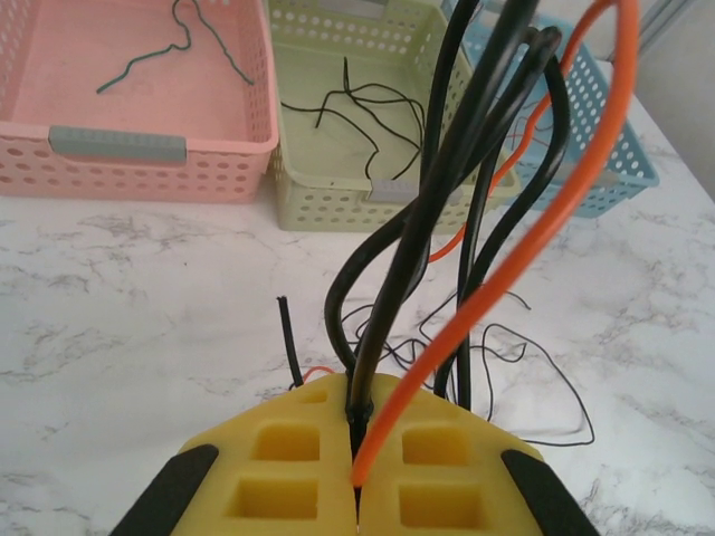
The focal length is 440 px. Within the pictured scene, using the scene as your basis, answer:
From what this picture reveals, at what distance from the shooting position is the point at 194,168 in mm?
322

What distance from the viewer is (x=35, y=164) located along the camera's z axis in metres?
0.292

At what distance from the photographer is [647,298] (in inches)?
19.38

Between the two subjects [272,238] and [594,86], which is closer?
[272,238]

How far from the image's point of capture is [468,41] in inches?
23.55

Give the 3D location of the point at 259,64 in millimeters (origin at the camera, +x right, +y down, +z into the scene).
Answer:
(-86, -182, 388)

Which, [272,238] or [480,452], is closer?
[480,452]

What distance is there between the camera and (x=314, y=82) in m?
0.494

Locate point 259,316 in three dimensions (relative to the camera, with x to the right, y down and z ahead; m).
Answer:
(-0.075, 0.039, 0.340)

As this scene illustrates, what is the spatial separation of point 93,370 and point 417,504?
293mm

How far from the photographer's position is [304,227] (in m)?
0.383

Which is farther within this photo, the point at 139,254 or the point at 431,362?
the point at 139,254

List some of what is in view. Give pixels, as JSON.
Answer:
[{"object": "orange cable", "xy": [501, 289]}]

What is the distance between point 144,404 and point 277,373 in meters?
0.090

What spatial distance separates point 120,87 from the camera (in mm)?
404

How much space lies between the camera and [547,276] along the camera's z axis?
46.0 cm

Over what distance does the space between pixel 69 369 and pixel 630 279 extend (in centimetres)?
55.3

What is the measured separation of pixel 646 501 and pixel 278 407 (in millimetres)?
422
